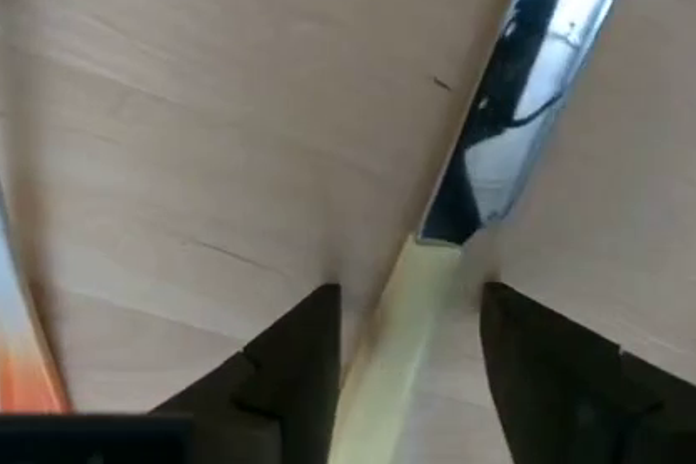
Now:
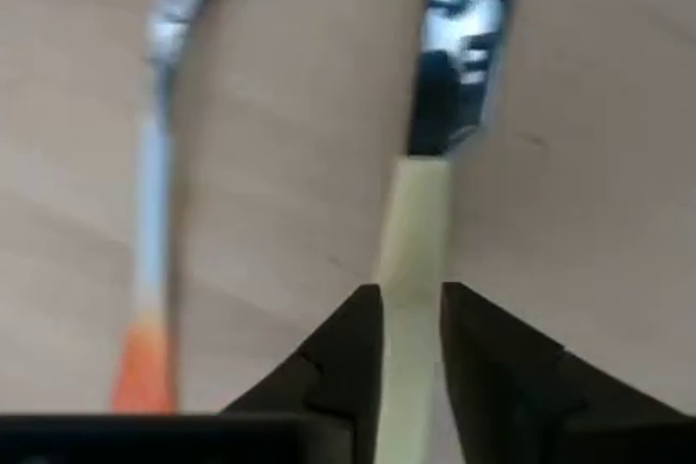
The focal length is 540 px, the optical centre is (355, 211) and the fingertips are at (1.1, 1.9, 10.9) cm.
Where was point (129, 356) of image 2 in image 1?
[4, 376]
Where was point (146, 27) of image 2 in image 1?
out of view
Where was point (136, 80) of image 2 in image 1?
out of view
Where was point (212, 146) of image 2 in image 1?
[45, 130]
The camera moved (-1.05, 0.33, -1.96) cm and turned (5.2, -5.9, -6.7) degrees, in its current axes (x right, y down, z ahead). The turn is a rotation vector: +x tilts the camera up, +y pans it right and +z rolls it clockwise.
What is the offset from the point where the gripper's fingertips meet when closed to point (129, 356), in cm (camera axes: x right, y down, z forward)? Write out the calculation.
In image 1: (4, 376)
Lens distortion: small
Without the rotation = (4, 376) rotated by (-5.2, 5.9, 6.7) degrees = (51, 381)
Parallax in x = 51 − 129 = -78 px
Pixels from centre = 51 − 355 = -304 px
Depth = (focal length × move right − pixels from centre × move ahead) / parallax = (540 × (-1.05) − (-304) × (-1.96)) / (-78) = (-567 − 595.84) / (-78) = -1162.84 / (-78) = 14.9 cm
Right of the camera = (x − centre x) × depth / focal length = (129 − 355) × 14.9 / 540 = -6.2 cm
Down from the camera = (y − centre y) × depth / focal length = (356 − 211) × 14.9 / 540 = 4.0 cm
Offset = (right, down, depth) − fingertips = (-6.2, 4.0, 14.9) − (1.1, 1.9, 10.9) = (-7.3, 2.1, 4.0) cm
Is that point where the fingertips would close? no
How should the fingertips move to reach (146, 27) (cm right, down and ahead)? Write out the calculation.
In image 1: out of view, so can't triangulate
Estimated depth ≈ 10.7 cm
Right of the camera = (x − centre x) × depth / focal length = (146 − 355) × 10.7 / 540 = -4.1 cm
Down from the camera = (y − centre y) × depth / focal length = (27 − 211) × 10.7 / 540 = -3.6 cm
Offset = (right, down, depth) − fingertips = (-4.1, -3.6, 10.7) − (1.1, 1.9, 10.9) = (-5.2, -5.5, -0.2) cm
Is that point where the fingertips would close? no
